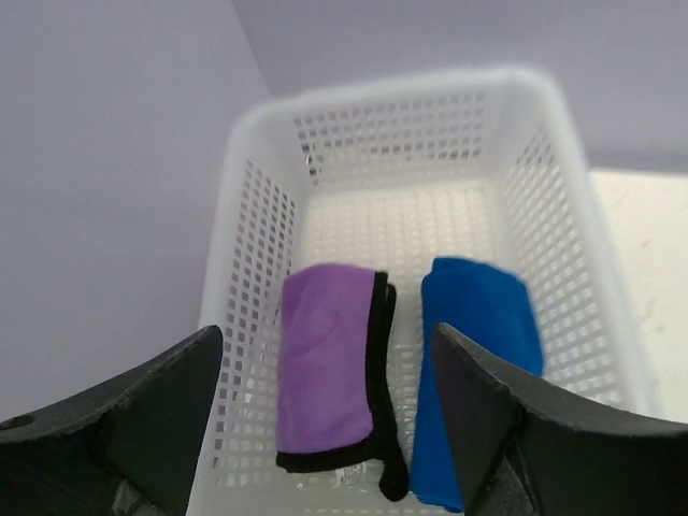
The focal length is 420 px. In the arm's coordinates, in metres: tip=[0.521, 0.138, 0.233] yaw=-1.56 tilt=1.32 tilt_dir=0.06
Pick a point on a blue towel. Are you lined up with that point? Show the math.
Blue towel: pixel (481, 300)
Where the gripper would land if it went straight down: (382, 401)
Error right in the image ≈ 0.074 m
Error up in the image ≈ 0.061 m
Image right, in the arm's axes = (cos(yaw), sin(yaw)) = (cos(-1.56), sin(-1.56)) = (0.011, -1.000)
Image up, in the arm's axes = (-sin(yaw), cos(yaw)) = (1.000, 0.011)
Move = error right · image right + error up · image up = 0.074 · (0.011, -1.000) + 0.061 · (1.000, 0.011) = (0.062, -0.073) m
New position = tip + move = (0.521, 0.138) + (0.062, -0.073) = (0.583, 0.065) m
Length of the move = √(0.062² + (-0.073)²) = 0.096 m
Lined up (within 0.02 m)? 0.096 ≥ 0.02, so no
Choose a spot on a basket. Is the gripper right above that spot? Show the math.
Basket: pixel (392, 174)
Where the gripper would land if it went straight down: (382, 401)
Error right in the image ≈ 0.016 m
Error up in the image ≈ 0.218 m
Image right, in the arm's axes = (cos(yaw), sin(yaw)) = (cos(-1.56), sin(-1.56)) = (0.011, -1.000)
Image up, in the arm's axes = (-sin(yaw), cos(yaw)) = (1.000, 0.011)
Move = error right · image right + error up · image up = 0.016 · (0.011, -1.000) + 0.218 · (1.000, 0.011) = (0.218, -0.014) m
New position = tip + move = (0.521, 0.138) + (0.218, -0.014) = (0.739, 0.124) m
Length of the move = √(0.218² + (-0.014)²) = 0.218 m
Lined up (within 0.02 m)? 0.218 ≥ 0.02, so no
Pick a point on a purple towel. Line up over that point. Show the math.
Purple towel: pixel (335, 413)
Where the gripper would land if it went straight down: (382, 401)
Error right in the image ≈ -0.031 m
Error up in the image ≈ -0.009 m
Image right, in the arm's axes = (cos(yaw), sin(yaw)) = (cos(-1.56), sin(-1.56)) = (0.011, -1.000)
Image up, in the arm's axes = (-sin(yaw), cos(yaw)) = (1.000, 0.011)
Move = error right · image right + error up · image up = -0.031 · (0.011, -1.000) + (-0.009) · (1.000, 0.011) = (-0.009, 0.031) m
New position = tip + move = (0.521, 0.138) + (-0.009, 0.031) = (0.512, 0.169) m
Length of the move = √((-0.009)² + 0.031²) = 0.032 m
Already lined up (within 0.02 m)? 0.032 ≥ 0.02, so no
